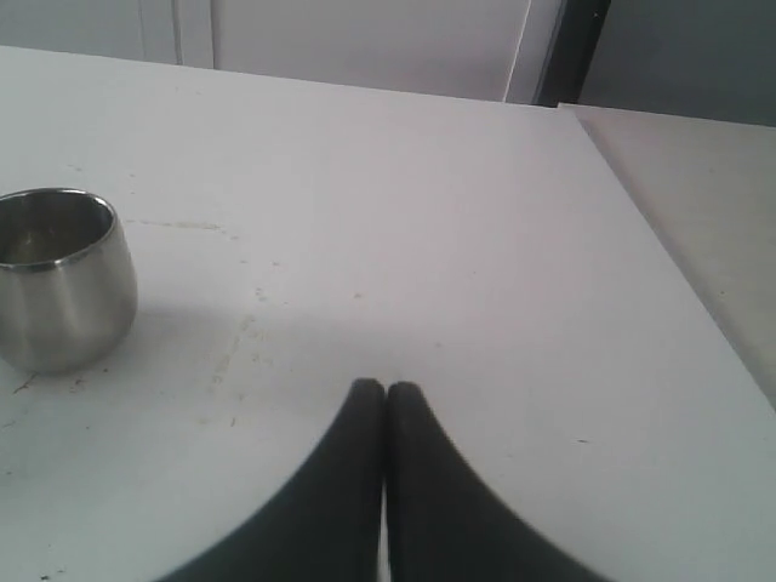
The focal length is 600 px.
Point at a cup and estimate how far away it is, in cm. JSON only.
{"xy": [61, 280], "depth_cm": 28.7}
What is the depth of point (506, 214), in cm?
54.0
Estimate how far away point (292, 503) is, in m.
0.07
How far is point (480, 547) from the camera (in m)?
0.07
